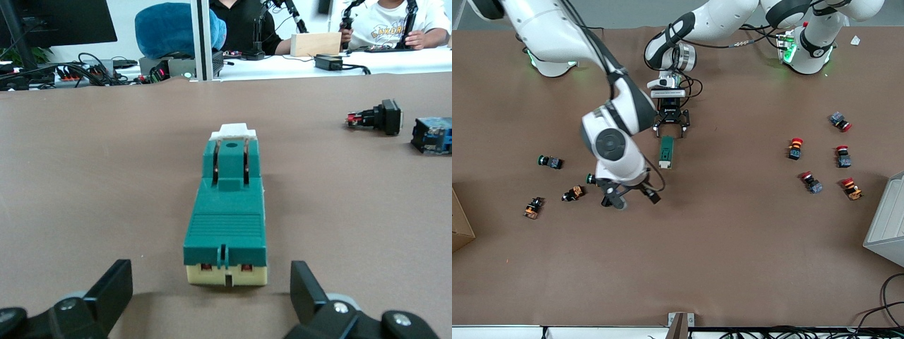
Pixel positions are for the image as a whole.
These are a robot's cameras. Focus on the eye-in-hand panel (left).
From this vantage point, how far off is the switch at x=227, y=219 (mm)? roughly 156 mm
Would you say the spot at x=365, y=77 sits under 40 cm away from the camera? no
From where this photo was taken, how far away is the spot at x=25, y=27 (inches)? roughly 32.1 in
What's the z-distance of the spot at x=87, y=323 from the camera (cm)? roughly 8.9 cm
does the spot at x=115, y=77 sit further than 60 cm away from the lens yes
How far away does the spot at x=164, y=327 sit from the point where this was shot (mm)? roughly 133 mm
